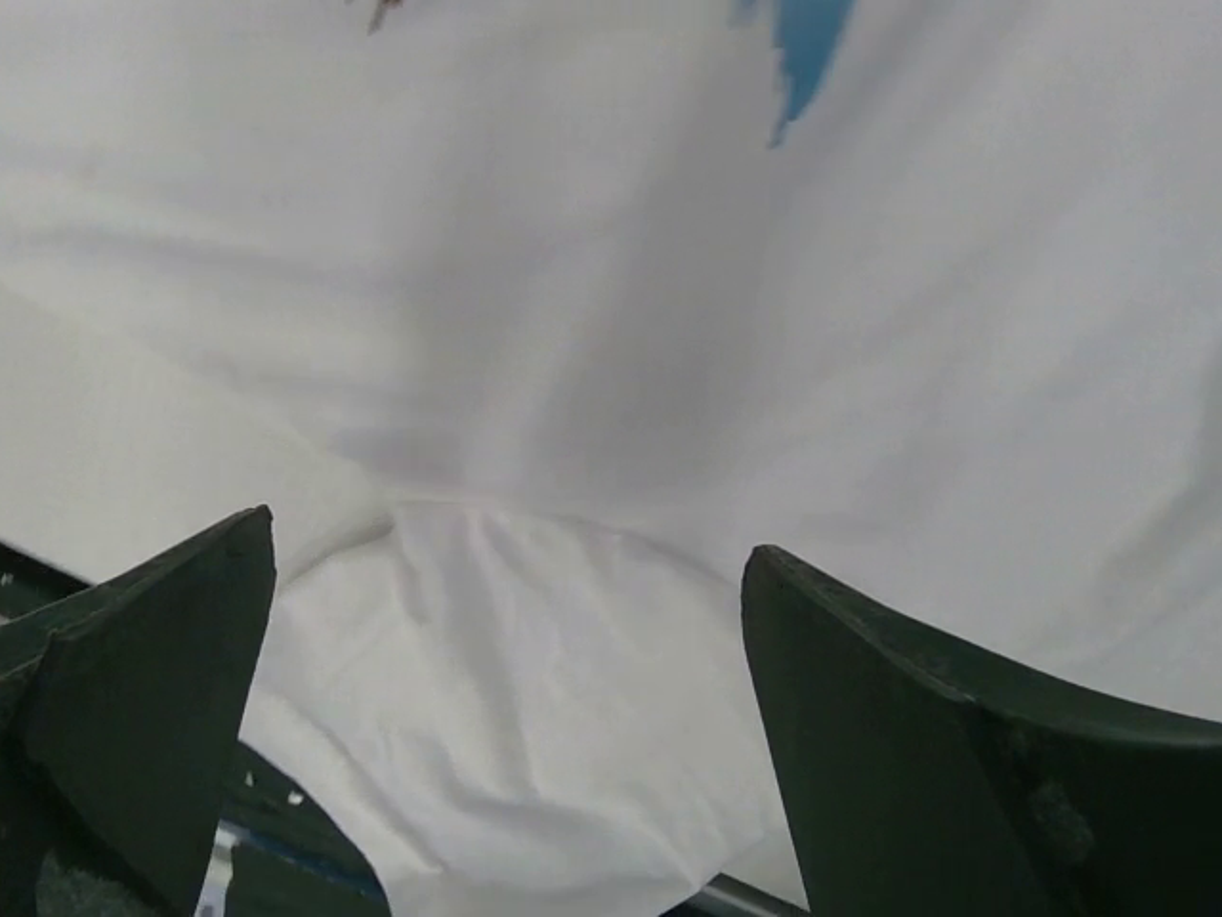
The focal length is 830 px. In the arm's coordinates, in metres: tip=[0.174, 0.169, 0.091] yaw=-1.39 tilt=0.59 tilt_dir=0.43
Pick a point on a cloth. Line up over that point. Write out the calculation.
Cloth: at (558, 287)
Going straight down, the gripper lands at: (551, 433)
Error right in the picture ≈ 0.001 m
Error up in the picture ≈ 0.038 m
Picture right, in the arm's axes = (cos(yaw), sin(yaw)) = (cos(-1.39), sin(-1.39)) = (0.180, -0.984)
Picture up, in the arm's axes = (-sin(yaw), cos(yaw)) = (0.984, 0.180)
Move = error right · picture right + error up · picture up = 0.001 · (0.180, -0.984) + 0.038 · (0.984, 0.180) = (0.038, 0.006) m
Goal = tip + move = (0.174, 0.169) + (0.038, 0.006) = (0.212, 0.175) m
Length of the move = √(0.038² + 0.006²) = 0.038 m
Already lined up (within 0.02 m)? 0.038 ≥ 0.02, so no
